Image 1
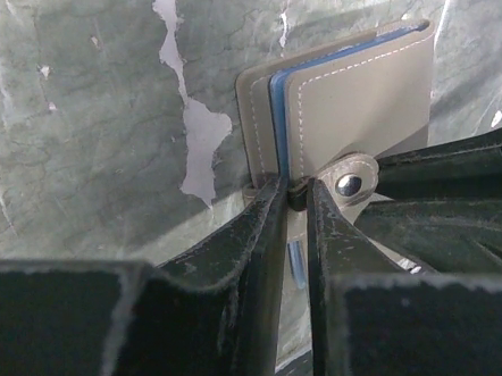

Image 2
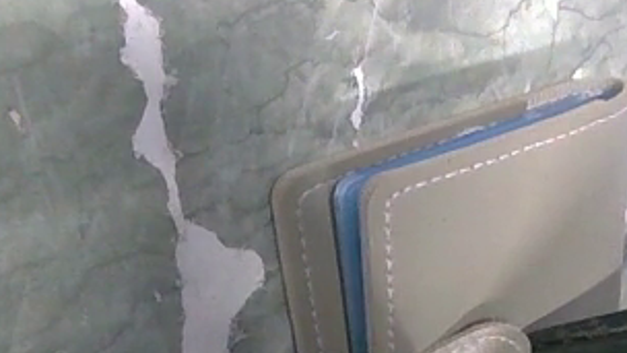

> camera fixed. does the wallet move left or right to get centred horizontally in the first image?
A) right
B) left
B)
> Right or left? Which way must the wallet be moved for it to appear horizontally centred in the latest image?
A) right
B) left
B)
